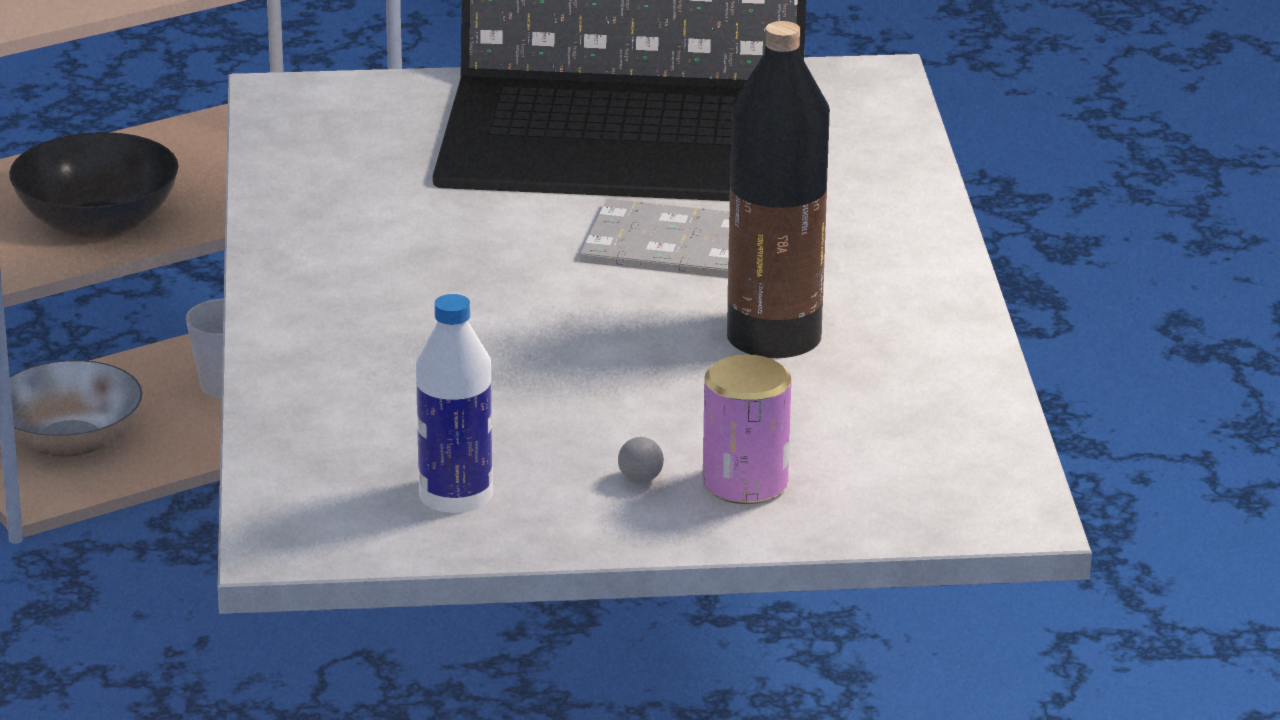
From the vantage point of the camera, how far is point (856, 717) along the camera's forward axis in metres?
4.111

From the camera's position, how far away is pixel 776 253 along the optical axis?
345.3cm

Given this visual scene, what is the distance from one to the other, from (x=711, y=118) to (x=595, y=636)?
65.6cm

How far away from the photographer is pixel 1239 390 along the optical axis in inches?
186.09

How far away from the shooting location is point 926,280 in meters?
3.639

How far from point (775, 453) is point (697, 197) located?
56.7 centimetres

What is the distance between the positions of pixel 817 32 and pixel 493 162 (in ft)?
6.153

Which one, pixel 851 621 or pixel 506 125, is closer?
pixel 506 125

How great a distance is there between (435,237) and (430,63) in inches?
72.79

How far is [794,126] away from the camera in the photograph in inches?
133.58

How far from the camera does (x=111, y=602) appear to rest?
4.294m

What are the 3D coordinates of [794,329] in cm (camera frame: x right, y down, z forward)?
(14.1, -2.8, 349.6)

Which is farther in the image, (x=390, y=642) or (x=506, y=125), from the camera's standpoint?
(x=390, y=642)

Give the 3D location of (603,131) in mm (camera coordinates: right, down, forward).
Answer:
(-37, -232, 3884)

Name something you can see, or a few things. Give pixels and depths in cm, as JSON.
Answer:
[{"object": "bottle", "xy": [778, 203], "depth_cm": 342.8}, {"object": "ball", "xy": [640, 459], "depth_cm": 329.0}]

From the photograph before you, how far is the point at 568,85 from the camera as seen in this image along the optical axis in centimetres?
397.7

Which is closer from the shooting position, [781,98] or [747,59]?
[781,98]

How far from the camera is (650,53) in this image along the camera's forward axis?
3972 mm
